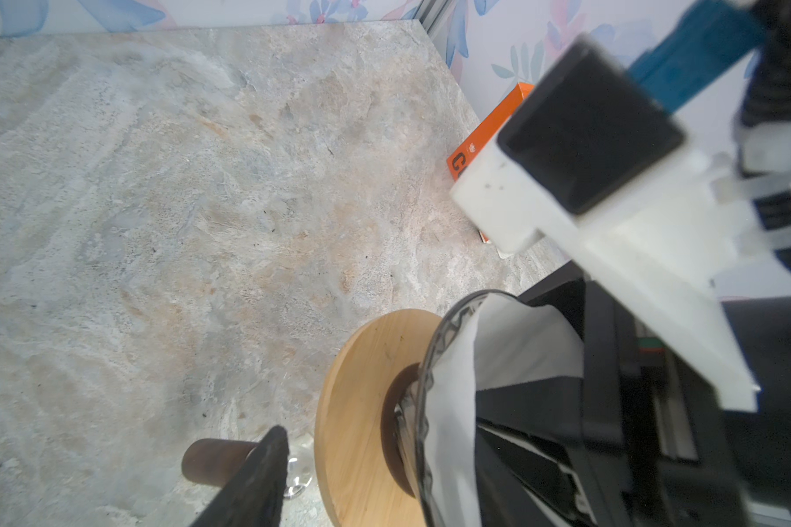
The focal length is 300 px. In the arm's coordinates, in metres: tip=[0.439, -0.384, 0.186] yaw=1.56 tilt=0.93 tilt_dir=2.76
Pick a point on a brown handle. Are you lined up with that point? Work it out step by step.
Brown handle: at (214, 459)
Going straight down, the gripper lands at: (322, 428)
Offset right in the picture ~ -0.041 m
Offset up in the picture ~ -0.016 m
Picture right, in the arm's axes = (cos(yaw), sin(yaw)) = (cos(1.56), sin(1.56)) = (0.011, 1.000)
Picture up, in the arm's axes = (-sin(yaw), cos(yaw)) = (-1.000, 0.011)
Move = offset right * picture right + offset up * picture up = -0.041 * (0.011, 1.000) + (-0.016) * (-1.000, 0.011) = (0.016, -0.041) m
Target = tip + move = (0.439, -0.384) + (0.016, -0.041) = (0.455, -0.425) m
Length of the move = sqrt(0.016**2 + (-0.041)**2) = 0.044 m
Lined up (within 0.02 m)? 0.044 >= 0.02, so no
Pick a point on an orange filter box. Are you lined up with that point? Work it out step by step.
Orange filter box: at (454, 163)
Going straight down, the gripper lands at: (322, 428)
Offset right in the picture ~ 0.211 m
Offset up in the picture ~ 0.299 m
Picture right, in the arm's axes = (cos(yaw), sin(yaw)) = (cos(1.56), sin(1.56)) = (0.011, 1.000)
Picture up, in the arm's axes = (-sin(yaw), cos(yaw)) = (-1.000, 0.011)
Move = offset right * picture right + offset up * picture up = 0.211 * (0.011, 1.000) + 0.299 * (-1.000, 0.011) = (-0.297, 0.214) m
Target = tip + move = (0.439, -0.384) + (-0.297, 0.214) = (0.142, -0.170) m
Length of the move = sqrt((-0.297)**2 + 0.214**2) = 0.366 m
Lined up (within 0.02 m)? 0.366 >= 0.02, so no
